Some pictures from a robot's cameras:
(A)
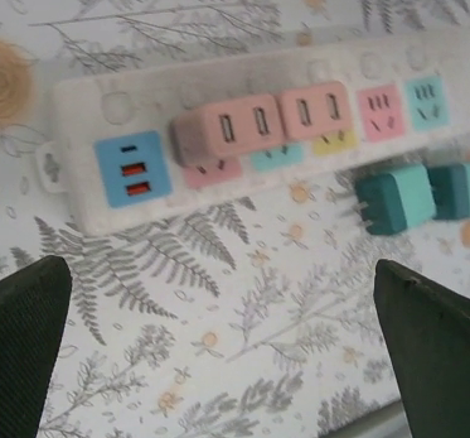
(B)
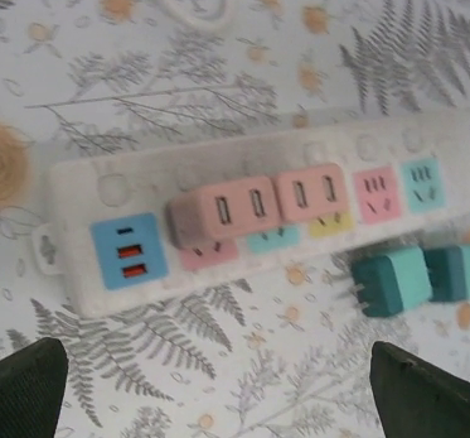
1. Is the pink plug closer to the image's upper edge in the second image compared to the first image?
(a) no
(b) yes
(a) no
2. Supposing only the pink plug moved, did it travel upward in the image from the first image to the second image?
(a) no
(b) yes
(a) no
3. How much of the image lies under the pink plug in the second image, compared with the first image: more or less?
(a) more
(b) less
(b) less
